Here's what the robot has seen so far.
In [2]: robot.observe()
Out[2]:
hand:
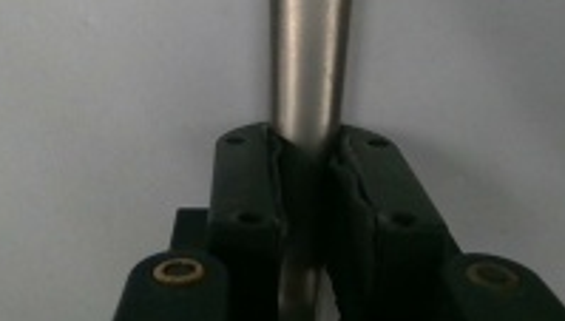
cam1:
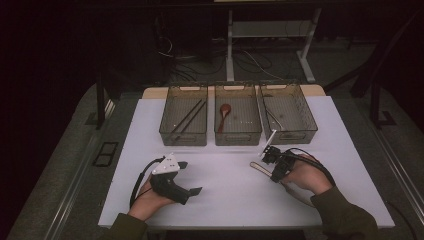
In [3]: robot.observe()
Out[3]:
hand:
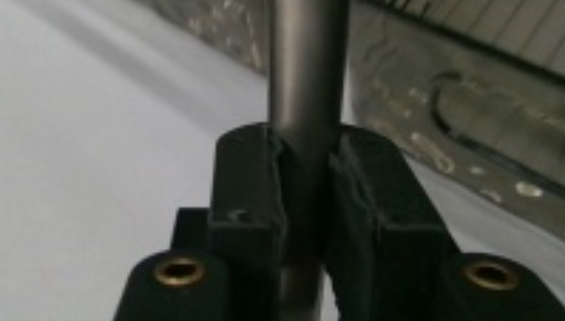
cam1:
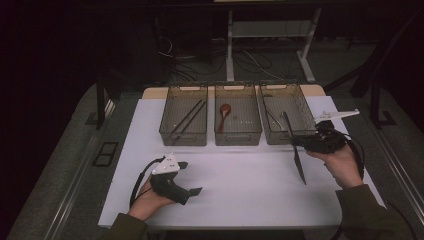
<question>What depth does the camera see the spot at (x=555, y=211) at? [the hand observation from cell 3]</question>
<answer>18.9 centimetres</answer>
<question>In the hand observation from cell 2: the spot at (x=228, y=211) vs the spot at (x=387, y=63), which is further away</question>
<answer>The spot at (x=387, y=63)</answer>
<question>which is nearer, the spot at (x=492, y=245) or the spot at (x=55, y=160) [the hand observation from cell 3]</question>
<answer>The spot at (x=492, y=245)</answer>
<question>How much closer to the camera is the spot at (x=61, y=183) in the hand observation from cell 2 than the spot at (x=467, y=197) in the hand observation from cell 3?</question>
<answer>10.8 centimetres</answer>
